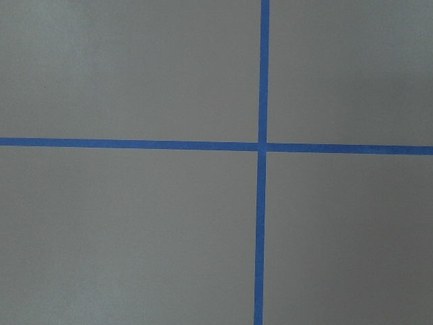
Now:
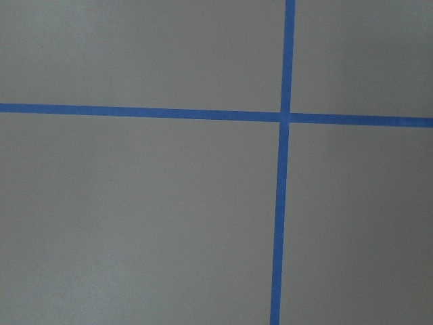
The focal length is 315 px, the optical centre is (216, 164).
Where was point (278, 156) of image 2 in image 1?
[257, 181]
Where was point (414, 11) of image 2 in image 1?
[373, 53]
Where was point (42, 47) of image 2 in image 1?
[45, 87]
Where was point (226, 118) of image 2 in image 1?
[210, 148]
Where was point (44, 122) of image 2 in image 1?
[46, 154]
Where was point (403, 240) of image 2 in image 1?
[372, 256]
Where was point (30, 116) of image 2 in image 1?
[33, 149]
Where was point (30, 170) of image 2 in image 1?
[33, 198]
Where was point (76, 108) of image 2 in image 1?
[75, 141]
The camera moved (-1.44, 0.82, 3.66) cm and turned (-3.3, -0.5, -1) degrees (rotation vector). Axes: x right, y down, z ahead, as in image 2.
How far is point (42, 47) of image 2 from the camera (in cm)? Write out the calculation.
Same point in image 1: (45, 87)
Lens distortion: small
Corrected for the turn = (45, 87) rotated by (3.3, 0.5, 1) degrees = (47, 65)
Shift in y = 65 - 47 = 18 px
Pixels from centre = 65 - 164 = -99 px
Depth = (focal length * move down - pixels from centre * move ahead) / shift = (315 * 0.82 - (-99) * 3.66) / 18 = (258.3 - (-362.34)) / 18 = 620.64 / 18 = 34.5 cm
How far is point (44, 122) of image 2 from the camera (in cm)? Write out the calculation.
Same point in image 1: (46, 154)
Lens distortion: small
Corrected for the turn = (46, 154) rotated by (3.3, 0.5, 1) degrees = (49, 133)
Shift in y = 133 - 122 = 11 px
Pixels from centre = 133 - 164 = -31 px
Depth = (focal length * move down - pixels from centre * move ahead) / shift = (315 * 0.82 - (-31) * 3.66) / 11 = (258.3 - (-113.46)) / 11 = 371.76 / 11 = 33.8 cm
